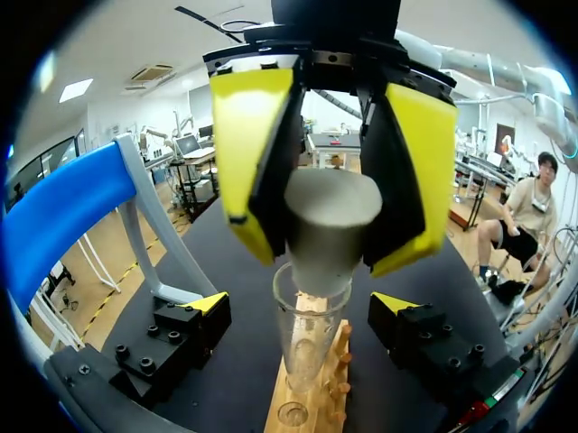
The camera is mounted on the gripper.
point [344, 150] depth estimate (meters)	1.6
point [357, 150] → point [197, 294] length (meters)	1.7
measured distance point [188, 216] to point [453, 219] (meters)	3.4
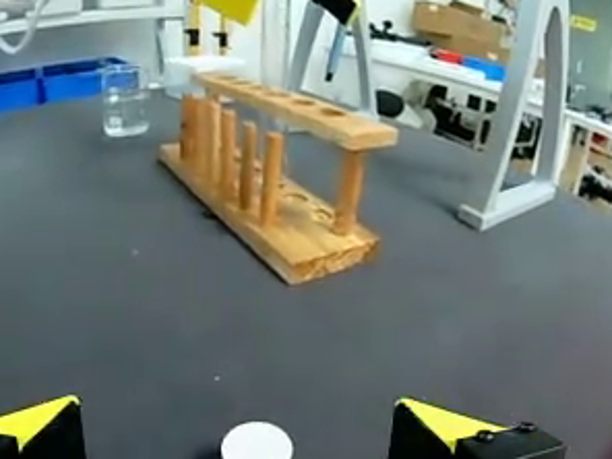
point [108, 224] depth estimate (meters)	0.3
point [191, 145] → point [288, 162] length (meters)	0.1
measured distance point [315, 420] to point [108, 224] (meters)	0.2
